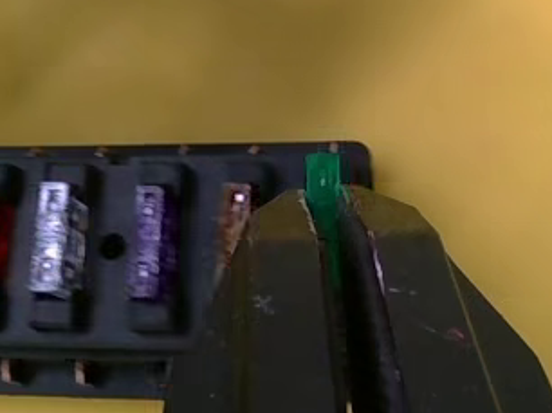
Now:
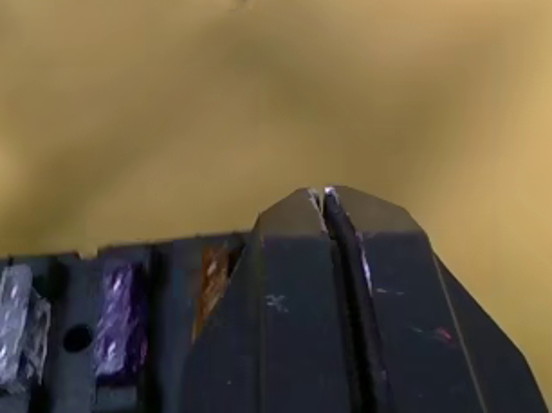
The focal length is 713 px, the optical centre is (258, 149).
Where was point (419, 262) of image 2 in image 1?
on the gripper
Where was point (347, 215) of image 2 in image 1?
on the gripper
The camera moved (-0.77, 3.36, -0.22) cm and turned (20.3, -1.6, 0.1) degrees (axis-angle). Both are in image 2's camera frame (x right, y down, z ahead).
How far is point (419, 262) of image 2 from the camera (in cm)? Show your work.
In image 1: it moves with the camera, so can't triangulate
Depth ≈ 7.3 cm
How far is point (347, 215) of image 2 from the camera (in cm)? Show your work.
In image 1: it moves with the camera, so can't triangulate
Depth ≈ 8.2 cm
